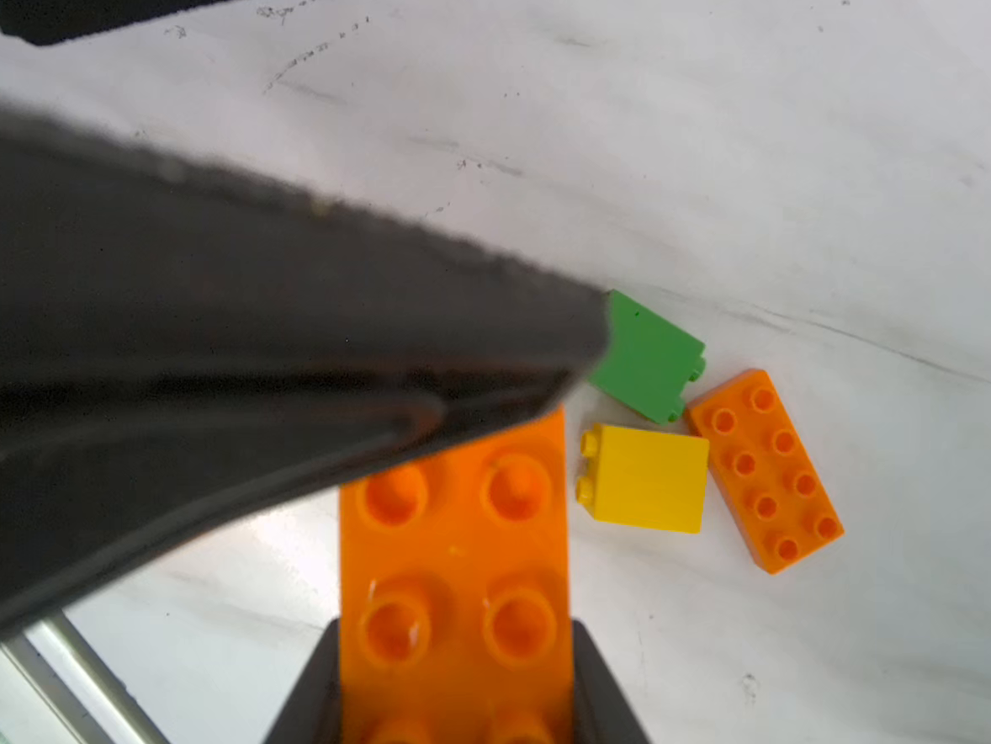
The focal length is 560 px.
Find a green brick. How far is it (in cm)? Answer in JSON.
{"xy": [649, 367], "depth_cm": 20.0}
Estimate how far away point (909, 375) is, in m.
0.22
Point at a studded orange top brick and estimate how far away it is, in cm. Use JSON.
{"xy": [453, 528], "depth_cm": 7.7}
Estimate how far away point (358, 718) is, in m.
0.07
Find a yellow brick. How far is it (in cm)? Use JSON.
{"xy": [643, 482], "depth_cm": 19.9}
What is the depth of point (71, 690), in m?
0.21
